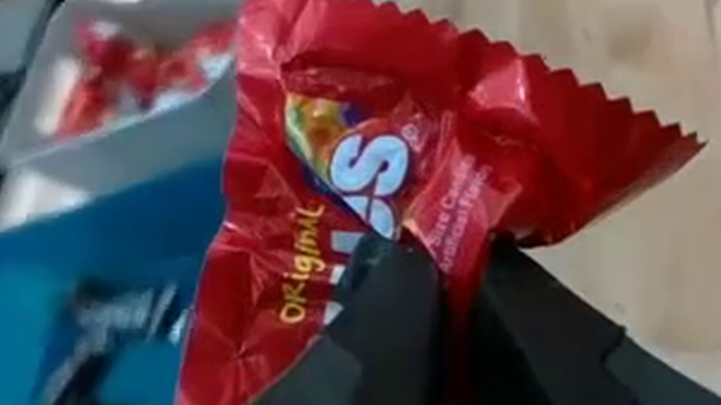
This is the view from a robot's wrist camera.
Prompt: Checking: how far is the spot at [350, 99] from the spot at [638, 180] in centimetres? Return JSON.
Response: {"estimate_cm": 4.1}

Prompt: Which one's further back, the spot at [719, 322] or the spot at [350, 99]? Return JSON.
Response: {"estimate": "spot at [719, 322]"}

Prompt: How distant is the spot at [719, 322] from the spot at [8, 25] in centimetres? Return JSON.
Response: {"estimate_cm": 345.5}

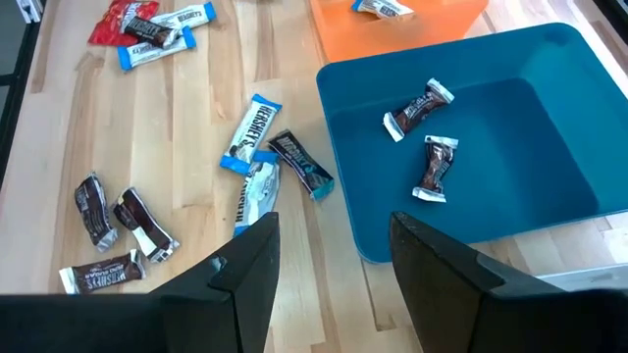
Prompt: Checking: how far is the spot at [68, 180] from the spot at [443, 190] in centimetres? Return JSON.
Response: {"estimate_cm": 38.7}

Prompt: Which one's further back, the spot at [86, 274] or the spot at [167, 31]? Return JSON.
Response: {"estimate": "spot at [167, 31]"}

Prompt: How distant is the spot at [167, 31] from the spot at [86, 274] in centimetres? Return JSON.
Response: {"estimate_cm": 28.8}

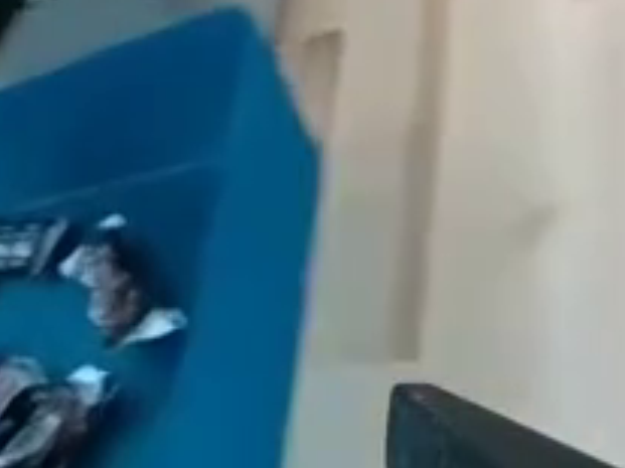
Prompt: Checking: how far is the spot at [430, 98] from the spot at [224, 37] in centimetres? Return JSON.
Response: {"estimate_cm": 7.7}

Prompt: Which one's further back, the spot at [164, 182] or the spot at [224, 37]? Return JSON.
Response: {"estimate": "spot at [164, 182]"}

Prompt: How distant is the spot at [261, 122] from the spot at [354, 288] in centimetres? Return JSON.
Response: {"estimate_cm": 6.4}

